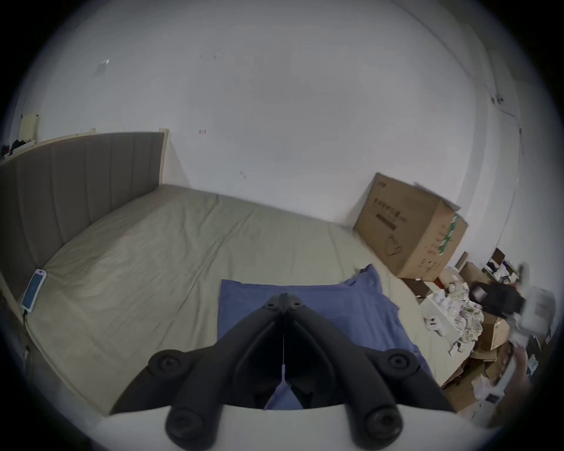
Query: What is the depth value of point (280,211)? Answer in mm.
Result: The depth is 1111mm.
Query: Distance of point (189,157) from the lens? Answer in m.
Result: Roughly 0.938m from the viewpoint.
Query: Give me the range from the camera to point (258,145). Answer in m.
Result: Approximately 0.967m.
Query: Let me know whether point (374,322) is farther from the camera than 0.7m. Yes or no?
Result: No
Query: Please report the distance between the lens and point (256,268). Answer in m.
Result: Roughly 0.530m from the viewpoint.
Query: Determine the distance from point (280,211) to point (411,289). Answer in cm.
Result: Just about 93.1cm.
